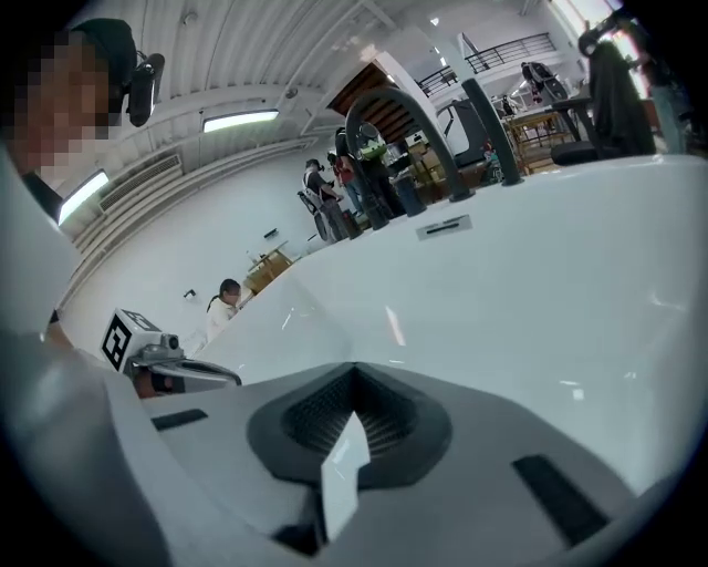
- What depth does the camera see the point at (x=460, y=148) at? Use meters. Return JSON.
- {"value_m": 1.85}
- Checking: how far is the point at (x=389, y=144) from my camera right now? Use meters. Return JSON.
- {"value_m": 2.68}
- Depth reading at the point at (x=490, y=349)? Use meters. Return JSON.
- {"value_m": 0.26}
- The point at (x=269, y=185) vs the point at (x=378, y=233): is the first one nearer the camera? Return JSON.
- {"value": false}
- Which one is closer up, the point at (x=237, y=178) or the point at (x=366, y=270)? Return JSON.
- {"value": "point at (x=366, y=270)"}
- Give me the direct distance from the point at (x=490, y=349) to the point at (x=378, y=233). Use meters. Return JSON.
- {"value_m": 0.33}
